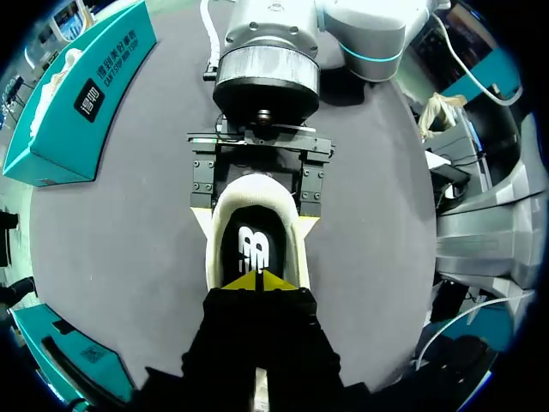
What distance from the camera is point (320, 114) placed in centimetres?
24.8

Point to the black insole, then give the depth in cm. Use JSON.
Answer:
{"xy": [250, 245], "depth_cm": 16.9}

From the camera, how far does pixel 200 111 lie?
0.224 m

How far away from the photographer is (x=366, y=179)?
0.242 metres

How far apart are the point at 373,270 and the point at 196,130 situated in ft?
1.052

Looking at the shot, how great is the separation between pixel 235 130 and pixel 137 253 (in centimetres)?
19.5

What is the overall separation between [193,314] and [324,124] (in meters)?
0.322

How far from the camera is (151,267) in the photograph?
0.186m

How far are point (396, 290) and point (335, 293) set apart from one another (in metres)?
0.129

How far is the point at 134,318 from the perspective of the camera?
0.552 feet

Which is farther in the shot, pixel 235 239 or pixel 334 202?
pixel 334 202

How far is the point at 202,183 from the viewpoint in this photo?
156mm

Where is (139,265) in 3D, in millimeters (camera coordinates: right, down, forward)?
(-168, 79, 184)

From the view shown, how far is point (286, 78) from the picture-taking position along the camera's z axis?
75mm

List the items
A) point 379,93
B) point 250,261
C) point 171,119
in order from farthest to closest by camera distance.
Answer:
1. point 379,93
2. point 171,119
3. point 250,261

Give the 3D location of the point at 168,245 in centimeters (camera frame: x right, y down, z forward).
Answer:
(-12.1, 4.9, 19.4)

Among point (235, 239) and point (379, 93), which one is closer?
point (235, 239)

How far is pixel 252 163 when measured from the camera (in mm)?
222
